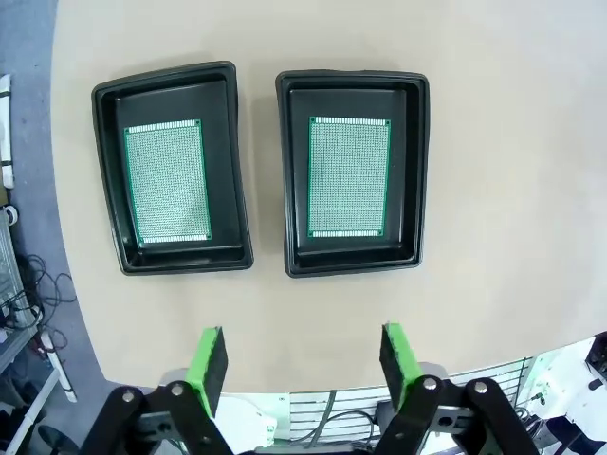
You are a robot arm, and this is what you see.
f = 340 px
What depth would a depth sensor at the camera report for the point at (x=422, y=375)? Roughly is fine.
Approximately 104 millimeters
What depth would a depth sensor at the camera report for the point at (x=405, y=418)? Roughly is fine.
Approximately 85 millimeters
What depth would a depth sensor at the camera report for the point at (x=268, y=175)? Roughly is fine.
Approximately 325 millimeters
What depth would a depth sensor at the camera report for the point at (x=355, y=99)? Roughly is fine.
Approximately 304 millimeters
